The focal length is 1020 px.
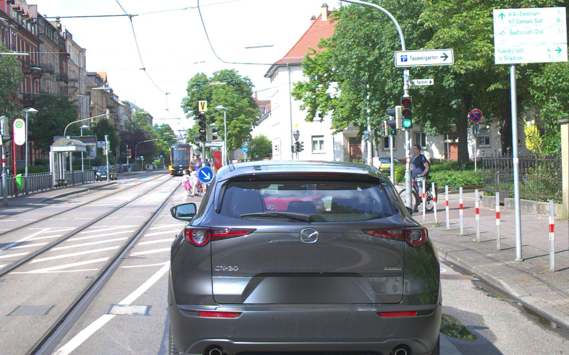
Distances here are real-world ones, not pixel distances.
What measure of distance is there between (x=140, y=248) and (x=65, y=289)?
546 centimetres

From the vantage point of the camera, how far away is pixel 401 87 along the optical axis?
4524cm

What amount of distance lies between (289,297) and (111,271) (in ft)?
27.1

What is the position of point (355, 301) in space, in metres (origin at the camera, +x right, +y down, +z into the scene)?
(0.44, 0.77, 6.17)

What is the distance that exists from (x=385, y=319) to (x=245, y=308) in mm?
840

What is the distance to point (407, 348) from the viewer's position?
19.8 ft

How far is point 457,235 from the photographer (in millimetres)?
18962

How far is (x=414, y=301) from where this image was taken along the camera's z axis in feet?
20.2

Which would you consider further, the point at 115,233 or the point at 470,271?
the point at 115,233

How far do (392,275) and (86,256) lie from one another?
1097 centimetres

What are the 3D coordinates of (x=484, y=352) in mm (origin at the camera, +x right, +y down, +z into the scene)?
(1670, 1474, 8417)

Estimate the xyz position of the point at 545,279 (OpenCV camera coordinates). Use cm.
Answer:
(324, 130, 1251)

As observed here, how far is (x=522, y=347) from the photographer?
8617 mm

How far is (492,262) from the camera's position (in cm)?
1456

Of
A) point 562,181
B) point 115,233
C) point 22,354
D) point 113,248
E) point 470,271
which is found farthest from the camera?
point 562,181

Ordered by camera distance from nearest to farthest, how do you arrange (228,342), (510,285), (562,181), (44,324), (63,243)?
1. (228,342)
2. (44,324)
3. (510,285)
4. (63,243)
5. (562,181)

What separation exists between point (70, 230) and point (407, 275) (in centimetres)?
1782

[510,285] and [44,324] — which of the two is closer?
[44,324]

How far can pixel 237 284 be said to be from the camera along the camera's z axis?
6138 mm

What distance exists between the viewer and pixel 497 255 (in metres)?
15.3

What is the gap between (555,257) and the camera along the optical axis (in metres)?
14.5

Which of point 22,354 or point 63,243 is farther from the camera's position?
point 63,243

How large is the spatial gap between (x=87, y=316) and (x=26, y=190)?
121 feet
